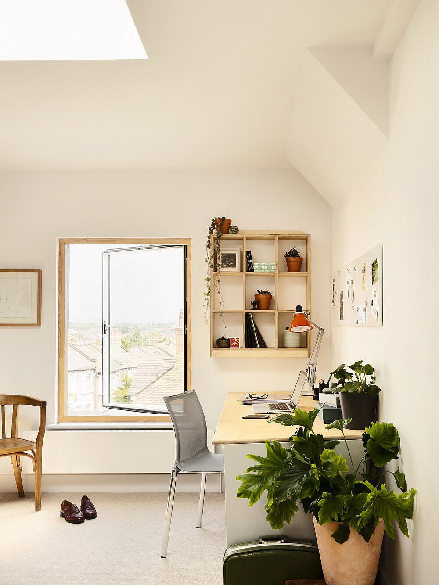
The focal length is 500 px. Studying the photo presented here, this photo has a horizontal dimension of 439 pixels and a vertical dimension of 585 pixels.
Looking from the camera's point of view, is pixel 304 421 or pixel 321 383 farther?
pixel 321 383

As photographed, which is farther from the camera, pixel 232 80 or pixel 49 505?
pixel 49 505

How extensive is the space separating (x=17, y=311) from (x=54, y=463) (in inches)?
50.9

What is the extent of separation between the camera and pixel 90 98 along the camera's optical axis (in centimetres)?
291

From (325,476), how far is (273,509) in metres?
0.26

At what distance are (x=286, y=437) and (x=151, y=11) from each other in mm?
2056

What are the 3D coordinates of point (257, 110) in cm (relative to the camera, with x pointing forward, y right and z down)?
(310, 24, -114)

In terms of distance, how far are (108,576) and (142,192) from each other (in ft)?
9.39

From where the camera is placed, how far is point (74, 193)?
168 inches

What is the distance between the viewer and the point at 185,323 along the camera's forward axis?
4332mm

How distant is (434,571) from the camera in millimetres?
1772

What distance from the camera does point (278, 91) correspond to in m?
2.85

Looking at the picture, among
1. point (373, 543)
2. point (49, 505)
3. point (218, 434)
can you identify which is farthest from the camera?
point (49, 505)

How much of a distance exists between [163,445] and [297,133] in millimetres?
2607

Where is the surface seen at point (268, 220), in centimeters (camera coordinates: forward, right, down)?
(421, 42, -61)

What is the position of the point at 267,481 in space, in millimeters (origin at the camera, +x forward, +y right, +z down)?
(2107, 204, 804)

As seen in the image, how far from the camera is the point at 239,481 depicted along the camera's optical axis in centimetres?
246

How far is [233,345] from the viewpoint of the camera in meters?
4.12

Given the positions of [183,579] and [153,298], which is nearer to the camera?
[183,579]

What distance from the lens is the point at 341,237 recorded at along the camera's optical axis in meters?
3.70

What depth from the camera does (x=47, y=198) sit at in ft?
14.0

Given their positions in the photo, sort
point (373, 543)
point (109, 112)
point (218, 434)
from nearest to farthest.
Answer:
point (373, 543)
point (218, 434)
point (109, 112)

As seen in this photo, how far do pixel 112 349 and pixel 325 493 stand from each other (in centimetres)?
295
